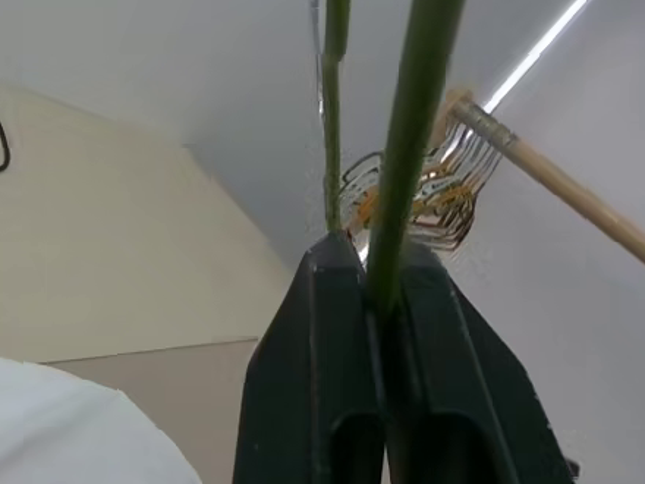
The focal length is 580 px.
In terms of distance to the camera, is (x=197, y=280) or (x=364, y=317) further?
(x=197, y=280)

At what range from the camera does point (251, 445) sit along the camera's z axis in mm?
61

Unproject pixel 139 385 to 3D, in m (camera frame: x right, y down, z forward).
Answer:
(-0.121, 0.095, 0.380)

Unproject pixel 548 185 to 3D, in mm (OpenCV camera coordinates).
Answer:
(283, -71, 728)

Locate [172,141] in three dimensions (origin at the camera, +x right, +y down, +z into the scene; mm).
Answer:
(-221, -147, 833)

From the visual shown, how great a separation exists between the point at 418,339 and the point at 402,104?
27mm

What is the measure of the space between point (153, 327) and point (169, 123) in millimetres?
438

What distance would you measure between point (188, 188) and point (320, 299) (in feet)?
2.351

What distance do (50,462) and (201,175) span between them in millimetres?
625

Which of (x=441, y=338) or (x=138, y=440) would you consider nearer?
(x=441, y=338)

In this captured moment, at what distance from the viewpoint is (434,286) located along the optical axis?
0.074 meters

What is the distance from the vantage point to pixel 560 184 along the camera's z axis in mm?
721

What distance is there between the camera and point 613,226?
702mm

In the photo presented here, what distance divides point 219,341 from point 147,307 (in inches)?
2.80

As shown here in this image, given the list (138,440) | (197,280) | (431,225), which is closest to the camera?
(138,440)

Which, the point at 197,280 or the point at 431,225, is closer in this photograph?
the point at 197,280

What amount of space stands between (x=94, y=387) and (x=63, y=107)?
490 millimetres

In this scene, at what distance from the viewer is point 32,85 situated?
0.620m

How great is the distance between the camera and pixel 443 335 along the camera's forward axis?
0.068 m

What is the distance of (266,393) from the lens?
6.5cm

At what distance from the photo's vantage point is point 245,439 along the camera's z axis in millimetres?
62

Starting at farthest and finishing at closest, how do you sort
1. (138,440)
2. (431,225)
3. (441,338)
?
(431,225) > (138,440) > (441,338)

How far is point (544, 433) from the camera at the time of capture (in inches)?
2.50
